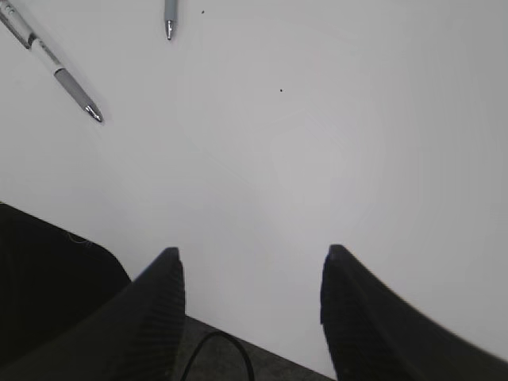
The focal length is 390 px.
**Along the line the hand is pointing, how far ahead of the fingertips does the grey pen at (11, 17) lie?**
about 27.9 cm

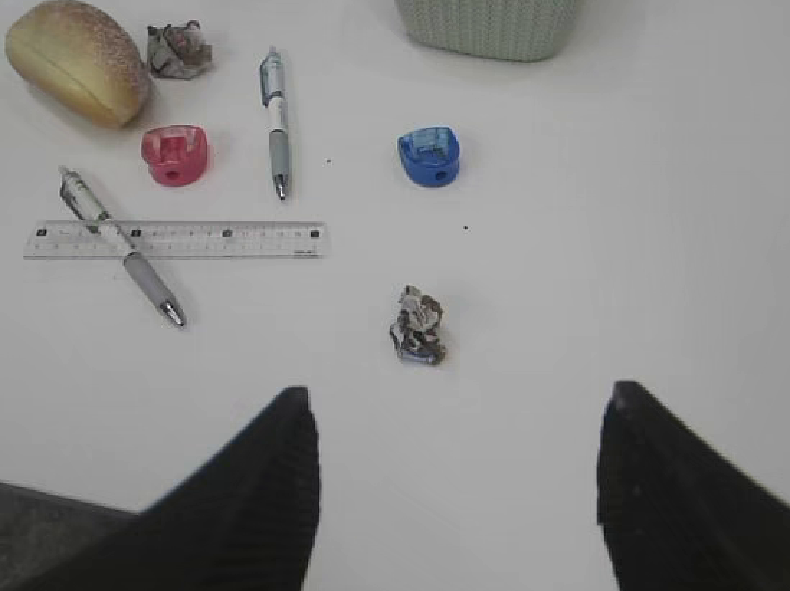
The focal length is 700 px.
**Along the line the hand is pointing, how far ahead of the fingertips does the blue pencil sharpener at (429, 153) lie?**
about 33.0 cm

